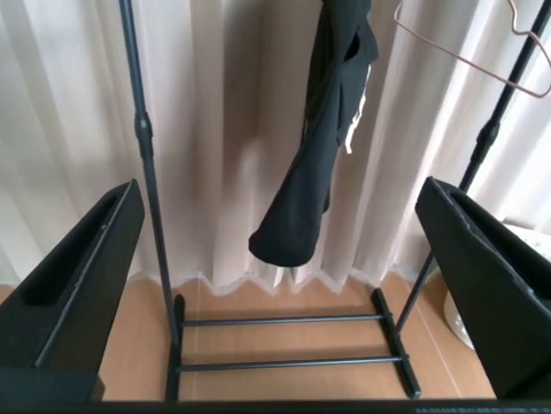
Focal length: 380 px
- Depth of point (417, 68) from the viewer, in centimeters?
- 104.5 cm
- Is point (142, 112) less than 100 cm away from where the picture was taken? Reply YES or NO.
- YES
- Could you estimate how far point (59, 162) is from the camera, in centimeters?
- 108.4 cm
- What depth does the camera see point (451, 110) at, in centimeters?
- 117.8 cm
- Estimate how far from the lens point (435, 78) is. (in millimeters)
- 1034 mm
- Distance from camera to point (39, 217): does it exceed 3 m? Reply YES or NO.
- NO
